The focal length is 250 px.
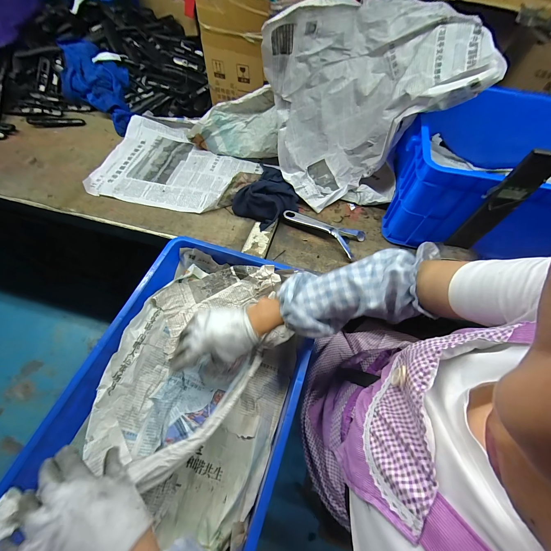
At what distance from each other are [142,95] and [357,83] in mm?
688

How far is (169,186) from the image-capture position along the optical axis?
670mm

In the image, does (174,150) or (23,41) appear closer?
(174,150)

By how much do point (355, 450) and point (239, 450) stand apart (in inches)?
9.06

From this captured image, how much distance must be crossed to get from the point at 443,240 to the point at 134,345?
2.148 feet

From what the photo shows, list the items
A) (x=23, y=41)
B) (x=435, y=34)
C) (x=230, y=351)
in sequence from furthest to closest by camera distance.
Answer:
(x=23, y=41) > (x=435, y=34) > (x=230, y=351)

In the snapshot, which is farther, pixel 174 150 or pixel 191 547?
pixel 174 150

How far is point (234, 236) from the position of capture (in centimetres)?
59.0

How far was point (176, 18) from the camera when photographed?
901 millimetres

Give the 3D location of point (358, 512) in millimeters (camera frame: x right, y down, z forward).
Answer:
(73, 210, 222)

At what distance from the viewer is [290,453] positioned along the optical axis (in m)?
0.996

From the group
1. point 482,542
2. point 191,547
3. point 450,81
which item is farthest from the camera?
point 450,81

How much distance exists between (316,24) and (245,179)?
31.1 centimetres

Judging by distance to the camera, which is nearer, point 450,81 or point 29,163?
point 450,81

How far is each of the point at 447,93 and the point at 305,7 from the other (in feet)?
0.905

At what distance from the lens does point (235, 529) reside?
1.120 ft

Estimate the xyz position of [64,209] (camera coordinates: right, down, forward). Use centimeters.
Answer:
(-52.1, -16.4, 61.8)

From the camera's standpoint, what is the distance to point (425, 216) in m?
0.515

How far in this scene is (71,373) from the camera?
1129 millimetres

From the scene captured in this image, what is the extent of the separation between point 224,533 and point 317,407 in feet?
0.857

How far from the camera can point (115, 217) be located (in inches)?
23.84

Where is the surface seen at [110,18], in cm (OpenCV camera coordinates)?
(-57.3, -88.9, 86.7)

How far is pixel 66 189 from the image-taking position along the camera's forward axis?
658 millimetres
